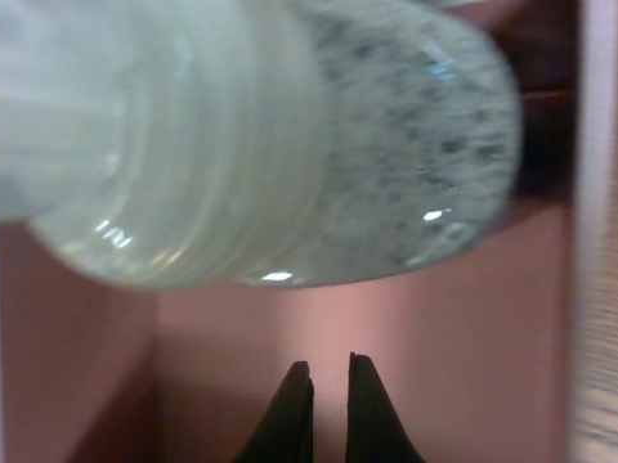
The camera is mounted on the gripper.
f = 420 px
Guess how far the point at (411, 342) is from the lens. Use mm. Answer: It's roughly 165mm from the lens.
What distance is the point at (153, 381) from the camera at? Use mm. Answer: Approximately 237mm.
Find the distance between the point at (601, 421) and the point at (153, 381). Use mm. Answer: Roughly 212mm in a straight line.
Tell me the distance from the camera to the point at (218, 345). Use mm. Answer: Somewhere near 214mm.
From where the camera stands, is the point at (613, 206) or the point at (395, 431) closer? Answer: The point at (395, 431) is in front.
